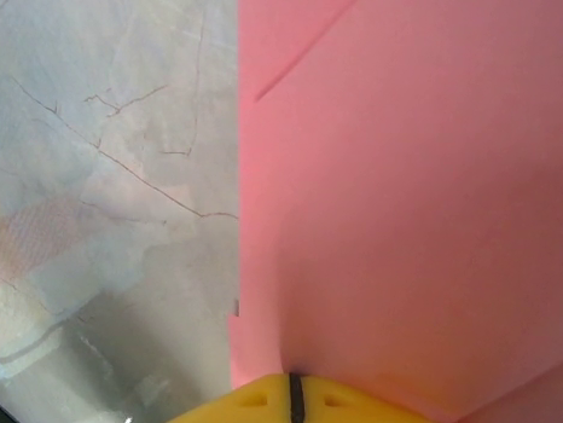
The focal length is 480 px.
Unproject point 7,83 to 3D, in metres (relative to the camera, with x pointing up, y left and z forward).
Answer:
(0.030, 0.065, 0.114)

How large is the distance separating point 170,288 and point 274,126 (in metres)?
0.06

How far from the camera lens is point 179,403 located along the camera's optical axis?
0.14 metres

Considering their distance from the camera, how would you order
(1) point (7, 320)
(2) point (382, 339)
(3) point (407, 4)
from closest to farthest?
(3) point (407, 4) → (2) point (382, 339) → (1) point (7, 320)

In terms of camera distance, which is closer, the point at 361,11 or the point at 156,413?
the point at 361,11

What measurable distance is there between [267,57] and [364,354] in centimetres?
4.8

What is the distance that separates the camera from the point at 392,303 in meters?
0.07

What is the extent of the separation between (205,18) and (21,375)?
0.25m

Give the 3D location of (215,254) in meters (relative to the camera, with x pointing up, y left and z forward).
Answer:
(-0.008, 0.013, 0.091)

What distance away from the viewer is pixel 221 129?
0.247ft

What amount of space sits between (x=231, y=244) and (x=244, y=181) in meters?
0.01

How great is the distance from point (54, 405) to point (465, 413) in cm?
22.7

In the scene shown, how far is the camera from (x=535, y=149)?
4.8 centimetres

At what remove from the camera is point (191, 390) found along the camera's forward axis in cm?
12.6

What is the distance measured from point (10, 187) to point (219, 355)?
0.09 metres

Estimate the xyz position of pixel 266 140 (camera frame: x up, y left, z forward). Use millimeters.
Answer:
(10, 2, 70)

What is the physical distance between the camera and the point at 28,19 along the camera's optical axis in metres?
0.10

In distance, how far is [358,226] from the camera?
66 mm

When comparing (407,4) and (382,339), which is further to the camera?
(382,339)

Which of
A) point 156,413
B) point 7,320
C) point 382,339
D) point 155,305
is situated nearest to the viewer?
point 382,339

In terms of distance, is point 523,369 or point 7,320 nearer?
point 523,369

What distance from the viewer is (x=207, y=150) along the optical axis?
0.08 m

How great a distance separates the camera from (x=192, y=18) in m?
0.07
